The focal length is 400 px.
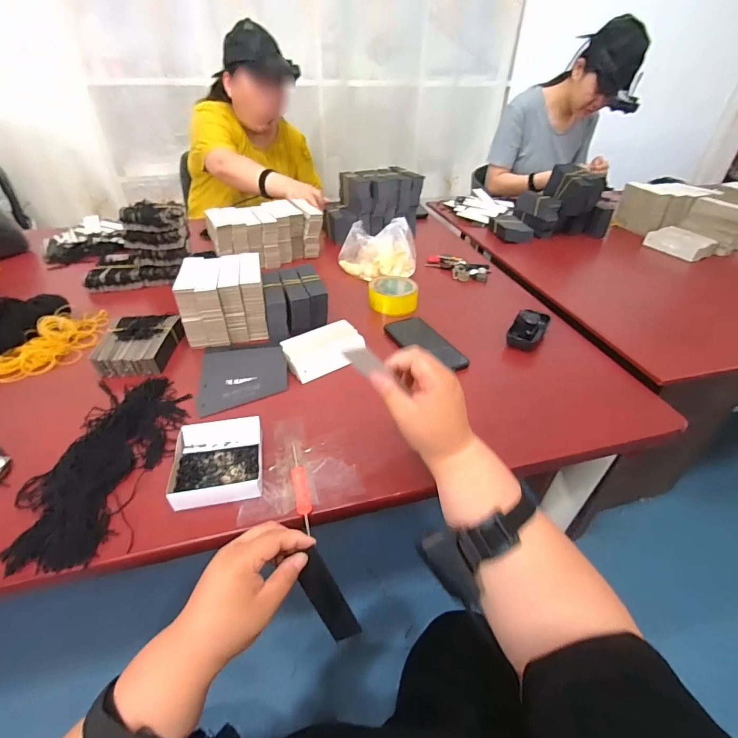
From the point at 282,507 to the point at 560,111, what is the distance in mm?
1599

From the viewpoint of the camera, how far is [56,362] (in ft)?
2.108

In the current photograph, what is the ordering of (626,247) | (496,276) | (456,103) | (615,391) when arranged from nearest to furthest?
(615,391), (496,276), (626,247), (456,103)

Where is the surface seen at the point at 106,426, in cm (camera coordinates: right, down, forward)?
(-33.6, 7.4, 51.3)

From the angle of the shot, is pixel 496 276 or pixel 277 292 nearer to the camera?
pixel 277 292

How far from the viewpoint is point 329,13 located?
1531mm

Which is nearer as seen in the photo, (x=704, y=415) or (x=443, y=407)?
(x=443, y=407)

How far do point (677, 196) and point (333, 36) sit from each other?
137.6 cm

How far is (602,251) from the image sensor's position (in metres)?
1.158

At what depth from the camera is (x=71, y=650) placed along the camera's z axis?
1.170m

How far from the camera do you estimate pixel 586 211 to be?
3.350ft

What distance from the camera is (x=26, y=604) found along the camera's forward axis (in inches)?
45.22

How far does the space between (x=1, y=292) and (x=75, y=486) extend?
26.37 inches

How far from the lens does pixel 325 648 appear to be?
948 millimetres

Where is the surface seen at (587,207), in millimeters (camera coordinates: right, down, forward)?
(550, -404, 1006)

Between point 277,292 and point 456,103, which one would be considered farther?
point 456,103

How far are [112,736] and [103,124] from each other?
1.890 metres

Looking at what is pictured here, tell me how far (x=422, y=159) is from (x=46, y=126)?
1498 millimetres

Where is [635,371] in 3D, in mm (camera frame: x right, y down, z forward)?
(426, 4, 636)

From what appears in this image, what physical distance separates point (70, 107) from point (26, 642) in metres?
1.764

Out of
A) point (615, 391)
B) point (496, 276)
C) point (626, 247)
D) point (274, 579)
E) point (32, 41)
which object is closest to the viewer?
point (274, 579)

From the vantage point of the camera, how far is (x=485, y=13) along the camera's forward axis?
1673mm

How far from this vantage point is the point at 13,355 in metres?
0.639
